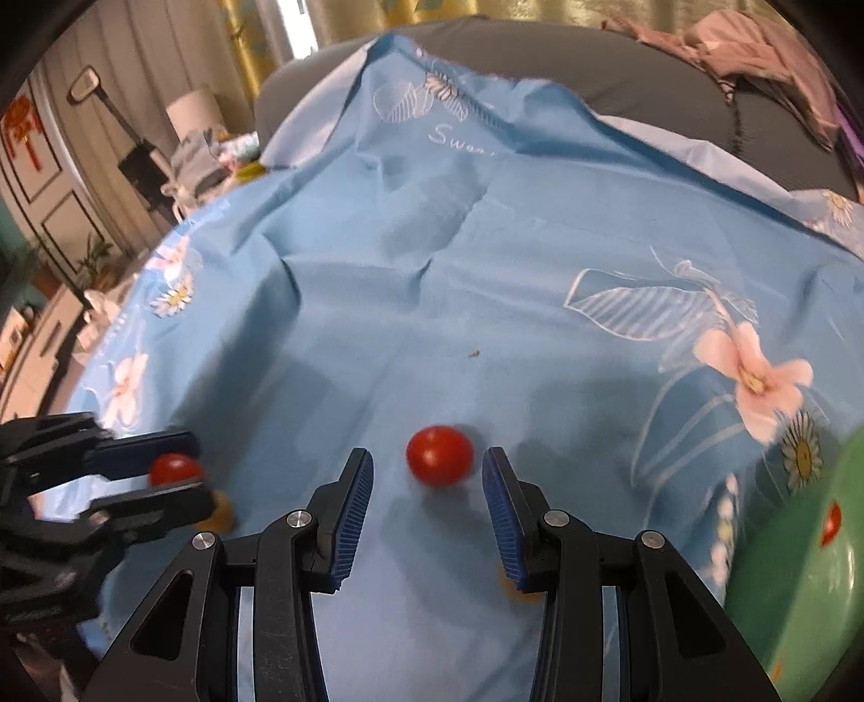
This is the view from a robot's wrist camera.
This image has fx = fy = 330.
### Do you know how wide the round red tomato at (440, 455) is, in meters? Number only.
0.029

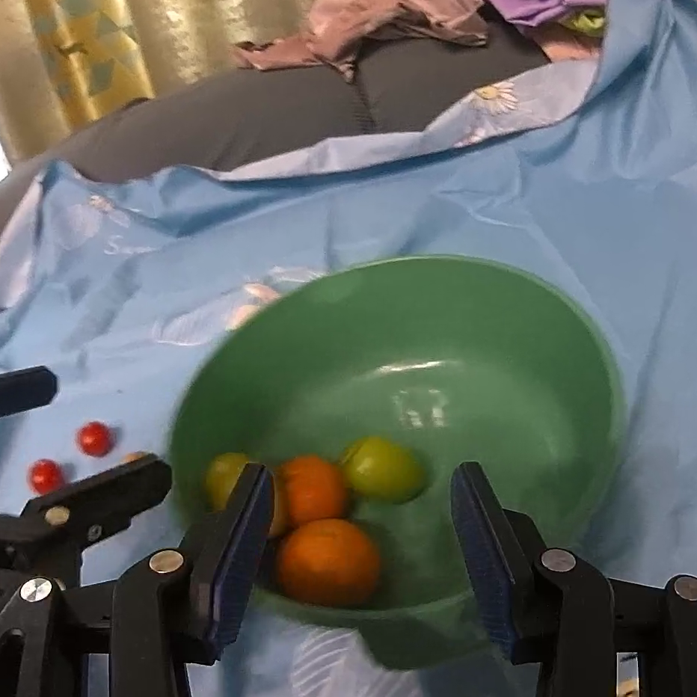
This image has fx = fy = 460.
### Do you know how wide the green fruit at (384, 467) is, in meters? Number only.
0.045

